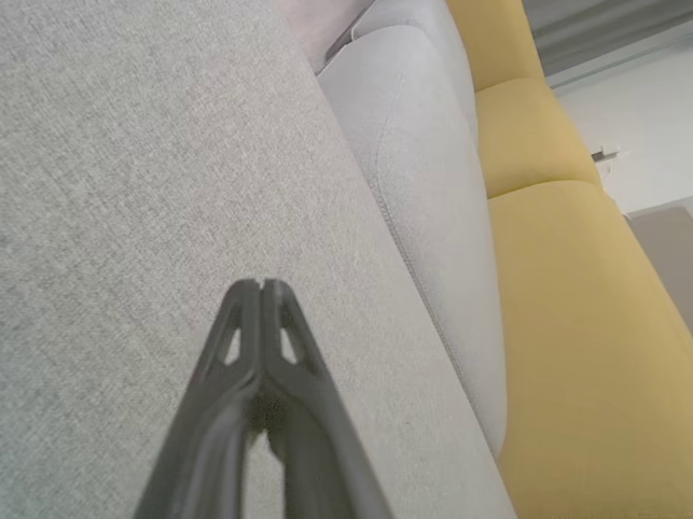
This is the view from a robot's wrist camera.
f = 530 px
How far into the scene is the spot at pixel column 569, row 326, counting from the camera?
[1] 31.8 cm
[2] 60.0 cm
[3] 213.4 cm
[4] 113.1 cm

[4]

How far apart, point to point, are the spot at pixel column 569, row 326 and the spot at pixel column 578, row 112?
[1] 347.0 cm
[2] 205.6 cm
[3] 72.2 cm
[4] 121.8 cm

[2]

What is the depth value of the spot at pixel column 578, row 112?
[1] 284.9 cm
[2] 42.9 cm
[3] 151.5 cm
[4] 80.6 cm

[1]

